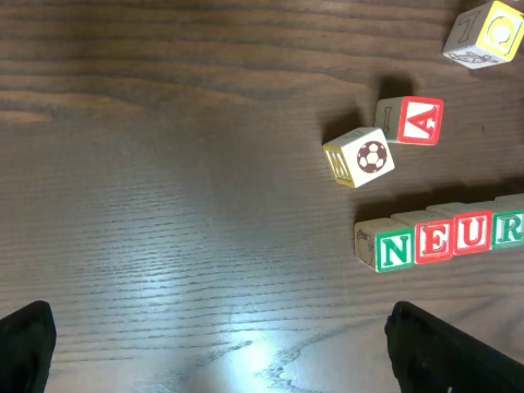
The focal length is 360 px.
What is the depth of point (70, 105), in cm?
23.2
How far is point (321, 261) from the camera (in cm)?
27.3
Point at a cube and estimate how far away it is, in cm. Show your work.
Pixel: (488, 32)
Endpoints: (457, 21), (516, 50)
Apparent size = √((516 - 457)² + (50 - 21)²) = 66 px
Actual size ≈ 4.2 cm
Depth = focal length · actual size / apparent size = 360 · 4.2 / 66 = 22.9 cm
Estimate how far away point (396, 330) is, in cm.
8.7
